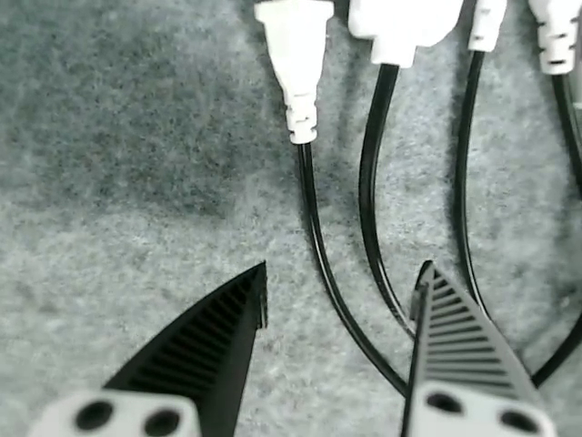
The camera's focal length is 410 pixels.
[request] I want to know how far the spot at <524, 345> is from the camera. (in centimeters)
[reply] 15.2 cm
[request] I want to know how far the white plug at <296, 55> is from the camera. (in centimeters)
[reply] 11.2 cm
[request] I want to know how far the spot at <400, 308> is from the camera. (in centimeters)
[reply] 13.9 cm
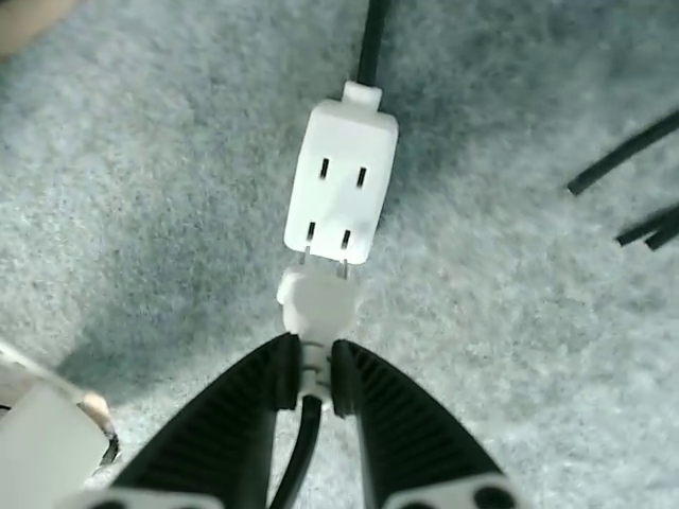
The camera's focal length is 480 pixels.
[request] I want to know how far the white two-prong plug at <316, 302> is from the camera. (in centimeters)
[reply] 13.1 cm
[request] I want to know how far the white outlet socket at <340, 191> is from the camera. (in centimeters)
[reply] 14.9 cm
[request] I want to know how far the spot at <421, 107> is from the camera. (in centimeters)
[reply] 15.5 cm
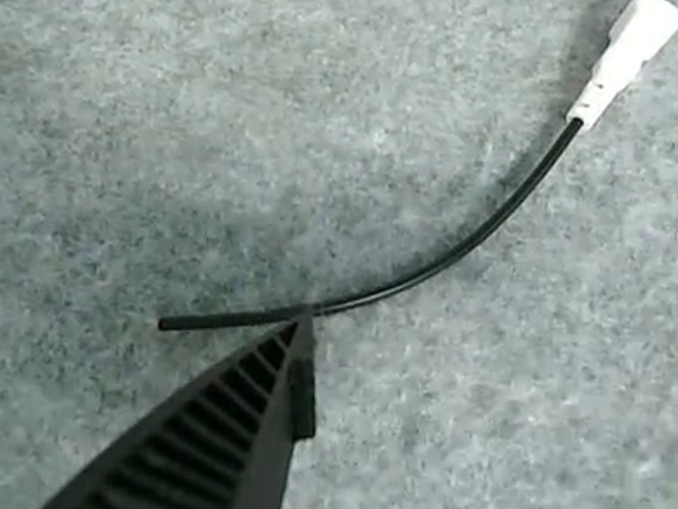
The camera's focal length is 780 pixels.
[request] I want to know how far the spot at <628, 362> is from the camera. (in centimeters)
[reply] 19.4 cm
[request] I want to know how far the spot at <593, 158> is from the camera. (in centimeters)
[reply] 21.4 cm
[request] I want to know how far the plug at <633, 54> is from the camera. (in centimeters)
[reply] 20.9 cm
